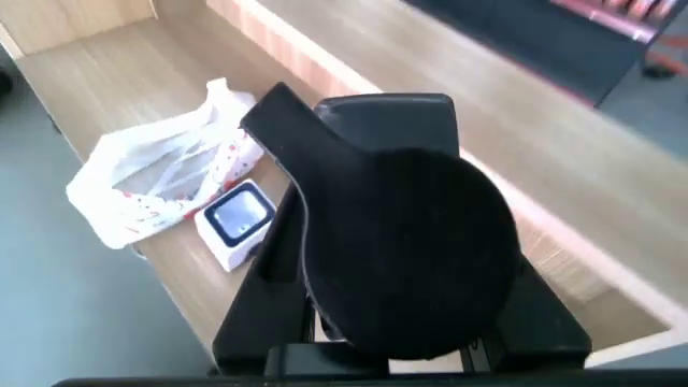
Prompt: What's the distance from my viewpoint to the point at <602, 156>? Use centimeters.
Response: The depth is 37.9 cm.

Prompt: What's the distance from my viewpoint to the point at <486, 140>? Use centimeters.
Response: The depth is 37.1 cm.

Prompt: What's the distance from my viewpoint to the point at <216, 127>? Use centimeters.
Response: The depth is 67.5 cm.

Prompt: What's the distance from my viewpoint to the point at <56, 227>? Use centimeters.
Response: The depth is 128.6 cm.

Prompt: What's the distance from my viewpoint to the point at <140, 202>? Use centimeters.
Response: The depth is 49.4 cm.

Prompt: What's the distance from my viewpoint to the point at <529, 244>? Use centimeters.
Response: The depth is 53.2 cm.

